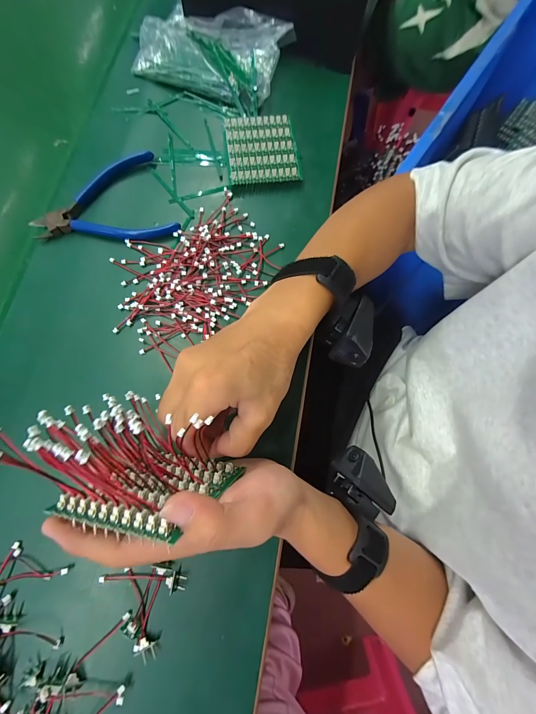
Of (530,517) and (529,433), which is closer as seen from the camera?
(530,517)

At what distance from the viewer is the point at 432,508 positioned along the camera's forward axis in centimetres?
30.4

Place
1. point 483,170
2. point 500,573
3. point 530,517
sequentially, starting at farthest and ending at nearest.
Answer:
point 483,170 > point 500,573 > point 530,517

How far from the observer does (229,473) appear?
209mm

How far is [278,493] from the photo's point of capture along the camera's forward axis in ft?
0.557

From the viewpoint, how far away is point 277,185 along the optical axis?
1.090ft

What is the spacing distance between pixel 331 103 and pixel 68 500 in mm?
521

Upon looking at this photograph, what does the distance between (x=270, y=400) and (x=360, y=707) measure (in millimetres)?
907

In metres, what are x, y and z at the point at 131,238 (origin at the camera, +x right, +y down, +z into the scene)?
(-0.143, -0.124, 0.310)

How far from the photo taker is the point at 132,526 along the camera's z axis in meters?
0.147

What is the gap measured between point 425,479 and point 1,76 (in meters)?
1.233

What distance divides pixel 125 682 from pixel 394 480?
301 mm

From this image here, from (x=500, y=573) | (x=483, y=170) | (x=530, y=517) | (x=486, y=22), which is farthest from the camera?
(x=486, y=22)

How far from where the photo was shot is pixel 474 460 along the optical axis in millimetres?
265

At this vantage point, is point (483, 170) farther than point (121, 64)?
No

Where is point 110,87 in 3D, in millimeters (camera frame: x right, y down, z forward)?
(-199, -341, 373)

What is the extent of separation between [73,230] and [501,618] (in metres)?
0.473

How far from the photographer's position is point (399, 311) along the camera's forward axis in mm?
591

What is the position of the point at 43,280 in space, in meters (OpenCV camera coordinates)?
(-0.240, -0.082, 0.315)

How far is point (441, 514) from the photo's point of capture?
29.0cm

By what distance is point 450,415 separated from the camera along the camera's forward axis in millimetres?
315

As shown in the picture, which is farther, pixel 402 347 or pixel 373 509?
pixel 402 347

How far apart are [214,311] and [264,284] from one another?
0.192 ft
